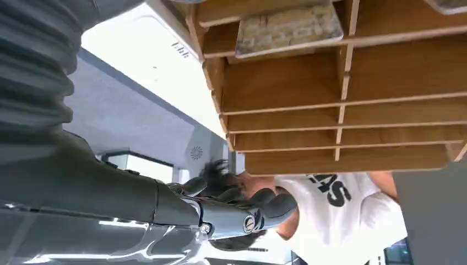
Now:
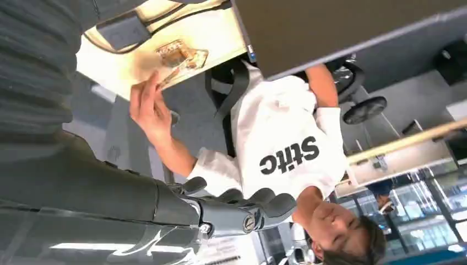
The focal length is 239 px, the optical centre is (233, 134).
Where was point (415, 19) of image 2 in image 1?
out of view
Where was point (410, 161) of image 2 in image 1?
out of view
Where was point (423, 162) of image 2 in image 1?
out of view
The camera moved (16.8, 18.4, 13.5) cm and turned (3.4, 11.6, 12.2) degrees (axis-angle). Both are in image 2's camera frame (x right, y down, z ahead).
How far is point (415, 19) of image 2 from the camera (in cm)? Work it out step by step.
Match in image 1: out of view, so can't triangulate
Estimated depth ≈ 15.6 cm
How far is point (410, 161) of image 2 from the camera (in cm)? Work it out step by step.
Match in image 1: out of view, so can't triangulate
Estimated depth ≈ 213.3 cm
